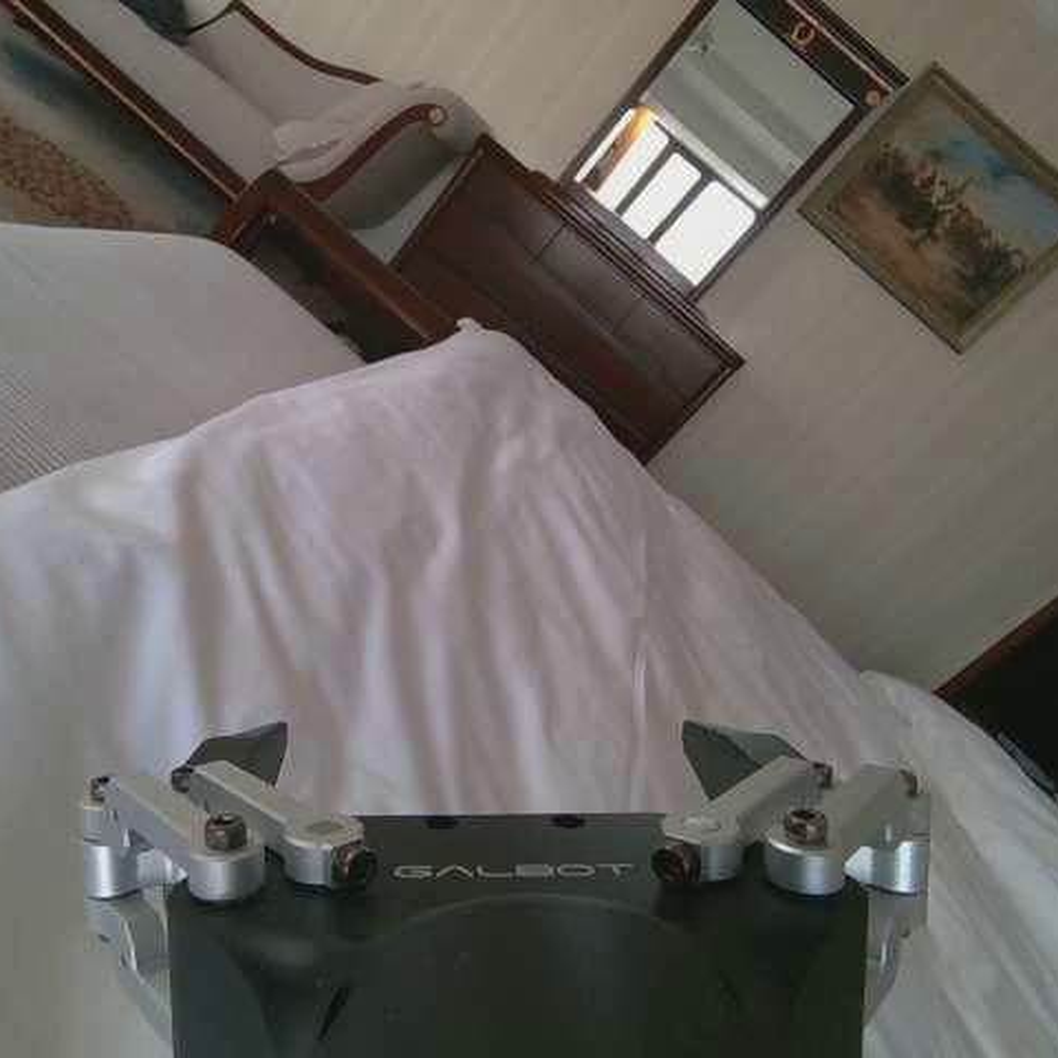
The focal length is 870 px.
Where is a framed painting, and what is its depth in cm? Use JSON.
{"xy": [944, 203], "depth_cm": 307.9}
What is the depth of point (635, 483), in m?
1.388
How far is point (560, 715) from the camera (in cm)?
60.4
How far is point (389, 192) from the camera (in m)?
3.029
